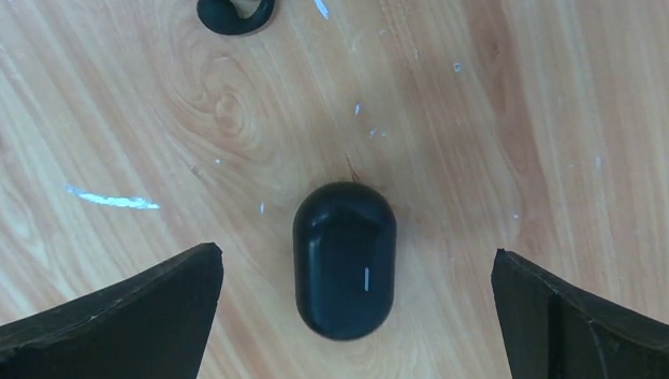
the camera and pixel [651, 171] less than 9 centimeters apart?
no
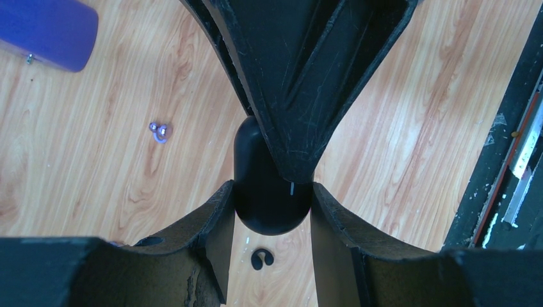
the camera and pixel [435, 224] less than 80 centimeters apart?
yes
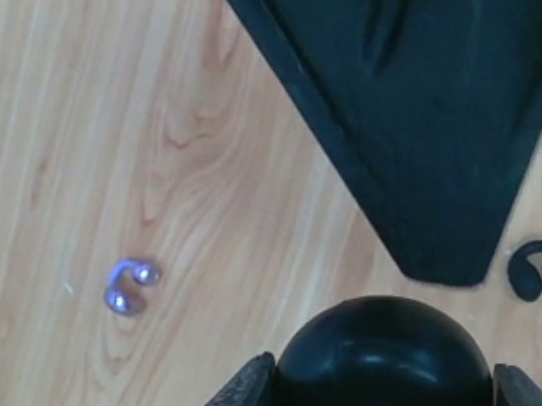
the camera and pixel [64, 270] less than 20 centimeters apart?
no
